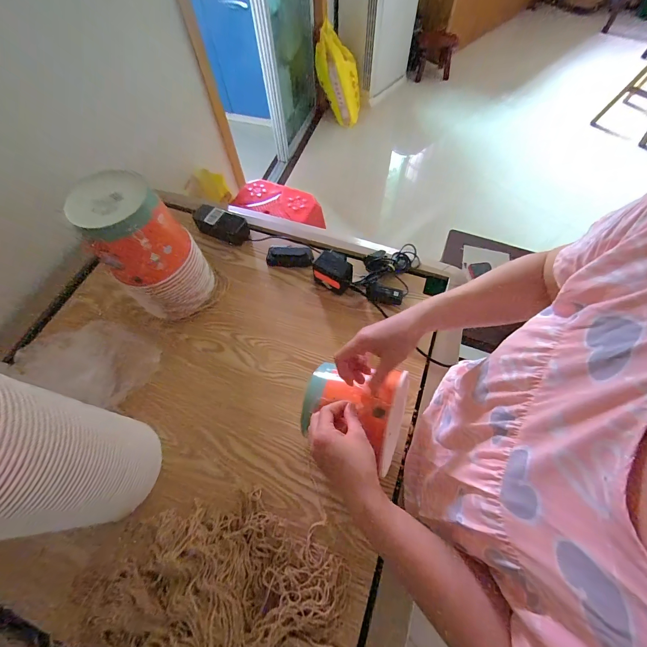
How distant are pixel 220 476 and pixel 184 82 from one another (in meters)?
1.311

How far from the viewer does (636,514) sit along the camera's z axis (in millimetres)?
187

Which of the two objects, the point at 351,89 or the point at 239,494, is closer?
the point at 239,494

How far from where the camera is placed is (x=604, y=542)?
198mm

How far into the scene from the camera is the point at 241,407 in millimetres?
581

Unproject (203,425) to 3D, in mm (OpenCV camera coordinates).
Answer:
(-217, 185, 568)

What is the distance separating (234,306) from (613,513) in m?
0.631

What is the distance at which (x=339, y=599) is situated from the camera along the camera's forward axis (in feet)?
1.469

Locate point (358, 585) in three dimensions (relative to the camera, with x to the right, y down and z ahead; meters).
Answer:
(0.052, 0.385, 0.463)

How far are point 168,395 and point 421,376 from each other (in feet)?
1.599

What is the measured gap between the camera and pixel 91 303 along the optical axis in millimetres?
717

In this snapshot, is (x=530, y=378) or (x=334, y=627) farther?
(x=334, y=627)

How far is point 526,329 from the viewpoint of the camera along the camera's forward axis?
32.2 cm

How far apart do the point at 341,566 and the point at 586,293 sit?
482 millimetres

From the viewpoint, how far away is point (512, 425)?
0.962 feet

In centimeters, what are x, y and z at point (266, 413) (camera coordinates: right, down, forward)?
(-10.5, 16.6, 57.8)

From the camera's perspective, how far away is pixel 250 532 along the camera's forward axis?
47.4cm

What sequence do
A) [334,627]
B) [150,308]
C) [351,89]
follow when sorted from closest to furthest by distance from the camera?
[334,627] → [150,308] → [351,89]

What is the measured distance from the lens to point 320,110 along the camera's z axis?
7.290 feet

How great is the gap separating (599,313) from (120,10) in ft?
4.736

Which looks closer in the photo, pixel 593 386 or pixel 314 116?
pixel 593 386

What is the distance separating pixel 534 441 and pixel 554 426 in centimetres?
2.1

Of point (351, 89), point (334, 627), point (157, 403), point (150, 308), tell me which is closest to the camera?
point (334, 627)
